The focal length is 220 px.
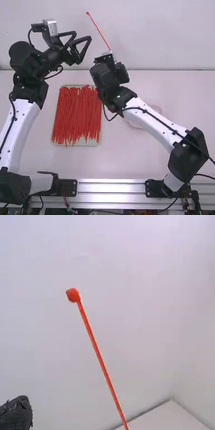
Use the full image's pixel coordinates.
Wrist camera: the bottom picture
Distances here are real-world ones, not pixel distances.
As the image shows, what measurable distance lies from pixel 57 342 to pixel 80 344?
59mm

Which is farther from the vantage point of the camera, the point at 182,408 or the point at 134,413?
the point at 182,408

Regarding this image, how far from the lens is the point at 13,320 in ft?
1.311

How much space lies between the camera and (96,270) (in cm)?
46.0

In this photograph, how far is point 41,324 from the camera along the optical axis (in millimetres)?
436

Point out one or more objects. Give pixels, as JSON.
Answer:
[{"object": "tie", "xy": [103, 366]}]

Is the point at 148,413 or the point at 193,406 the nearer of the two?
the point at 148,413

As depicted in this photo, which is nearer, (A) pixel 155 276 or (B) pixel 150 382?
(A) pixel 155 276

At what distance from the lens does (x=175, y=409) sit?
3.226 ft

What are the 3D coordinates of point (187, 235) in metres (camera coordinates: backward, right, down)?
(-0.595, 0.223, -0.247)

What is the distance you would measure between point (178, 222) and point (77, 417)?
593mm

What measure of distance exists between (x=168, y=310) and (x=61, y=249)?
0.419m

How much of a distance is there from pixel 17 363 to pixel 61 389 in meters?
0.143

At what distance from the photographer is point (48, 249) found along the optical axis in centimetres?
38.4

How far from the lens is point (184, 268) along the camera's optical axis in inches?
25.88

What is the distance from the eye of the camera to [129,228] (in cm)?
46.3

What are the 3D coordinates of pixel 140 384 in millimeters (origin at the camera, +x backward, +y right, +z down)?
(-783, 121, 223)

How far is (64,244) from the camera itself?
396 millimetres
